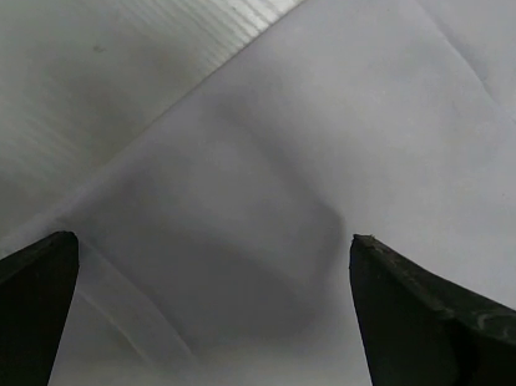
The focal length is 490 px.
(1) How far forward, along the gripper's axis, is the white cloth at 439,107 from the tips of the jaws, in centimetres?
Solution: 3.8cm.
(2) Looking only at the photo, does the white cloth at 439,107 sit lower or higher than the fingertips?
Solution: In the photo, the white cloth at 439,107 appears higher than the fingertips.
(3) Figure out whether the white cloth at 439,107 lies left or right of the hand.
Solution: I'm going with right.
